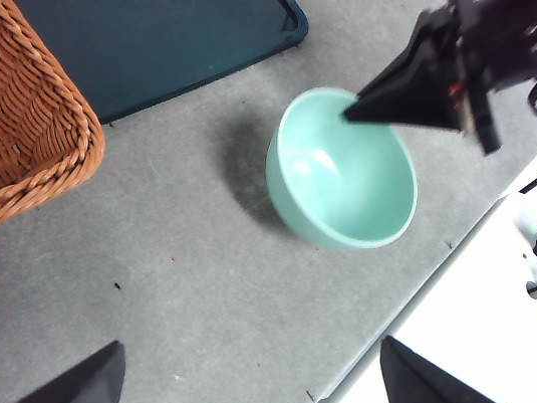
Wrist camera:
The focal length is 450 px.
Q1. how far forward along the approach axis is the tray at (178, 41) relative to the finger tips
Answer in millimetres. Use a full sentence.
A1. Along the tool axis, the tray at (178, 41) sits beyond the tool tip by 319 millimetres.

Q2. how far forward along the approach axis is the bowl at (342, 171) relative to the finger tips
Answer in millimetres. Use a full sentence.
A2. Along the tool axis, the bowl at (342, 171) sits beyond the tool tip by 280 millimetres.

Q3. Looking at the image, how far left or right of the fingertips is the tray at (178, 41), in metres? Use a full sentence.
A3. For the fingers to line up with the tray at (178, 41), the hand should shift 0.066 metres left.

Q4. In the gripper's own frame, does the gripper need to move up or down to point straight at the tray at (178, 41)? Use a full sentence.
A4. For pointing at the tray at (178, 41), the required vertical shift in gripper coordinates is up.

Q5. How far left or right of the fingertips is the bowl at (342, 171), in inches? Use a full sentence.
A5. I need to move sideways to line up with the bowl at (342, 171), and the move is 2.9 inches right.

